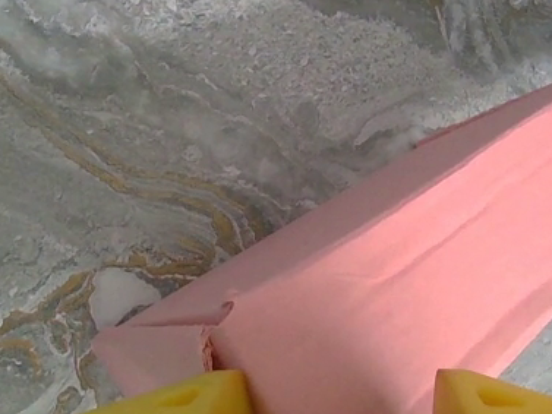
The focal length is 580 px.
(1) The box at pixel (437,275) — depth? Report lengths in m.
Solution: Its depth is about 0.112 metres.
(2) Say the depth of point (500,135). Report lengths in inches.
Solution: Approximately 5.1 inches.
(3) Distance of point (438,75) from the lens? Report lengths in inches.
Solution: Somewhere near 10.4 inches.
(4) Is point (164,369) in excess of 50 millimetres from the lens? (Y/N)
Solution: Y
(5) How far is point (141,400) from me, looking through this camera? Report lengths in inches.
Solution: 3.2 inches or so.
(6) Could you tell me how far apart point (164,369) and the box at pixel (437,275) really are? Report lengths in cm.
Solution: Straight line: 5.8 centimetres.
